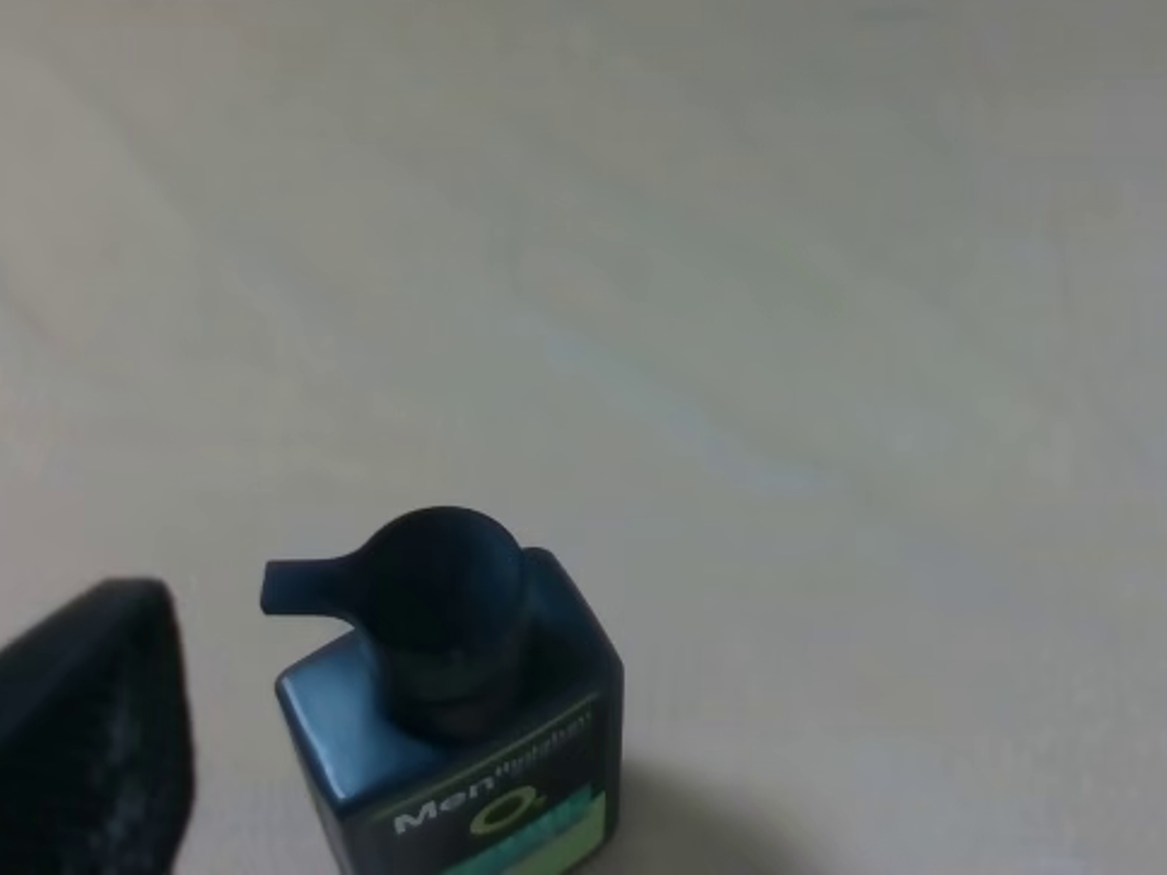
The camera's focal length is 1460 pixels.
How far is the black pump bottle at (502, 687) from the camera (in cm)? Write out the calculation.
Physical size ≈ 6.3 cm
Endpoints: (301, 757), (611, 650)
Size in pixels = √((611 − 301)² + (757 − 650)²) = 328 px
Distance from the camera = focal length × physical size ÷ size in pixels = 1460 × 6.3 ÷ 328 = 28.0 cm
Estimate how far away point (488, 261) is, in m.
0.504
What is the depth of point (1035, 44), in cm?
59.5
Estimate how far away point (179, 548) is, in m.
0.427
